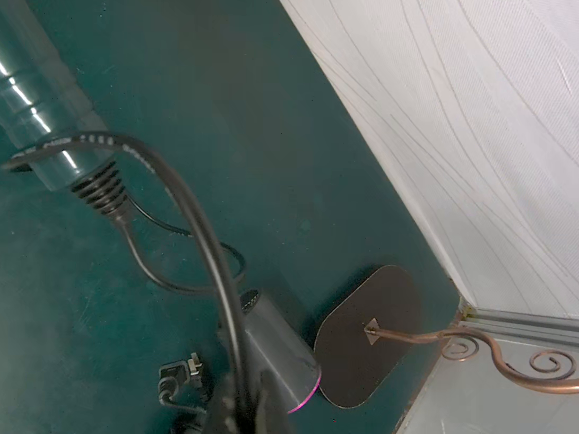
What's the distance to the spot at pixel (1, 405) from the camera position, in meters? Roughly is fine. 0.31 m.
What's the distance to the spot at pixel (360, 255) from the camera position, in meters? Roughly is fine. 0.58 m.
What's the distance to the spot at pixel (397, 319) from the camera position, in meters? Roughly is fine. 0.58 m.
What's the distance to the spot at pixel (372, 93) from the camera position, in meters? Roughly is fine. 0.57 m.
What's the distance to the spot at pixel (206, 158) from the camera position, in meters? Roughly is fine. 0.45 m.
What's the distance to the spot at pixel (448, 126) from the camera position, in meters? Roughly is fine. 0.53 m.
